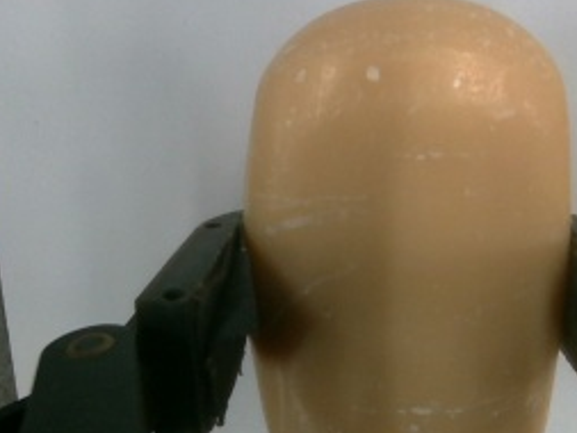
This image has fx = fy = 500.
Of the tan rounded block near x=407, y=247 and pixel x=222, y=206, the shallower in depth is the tan rounded block near x=407, y=247.
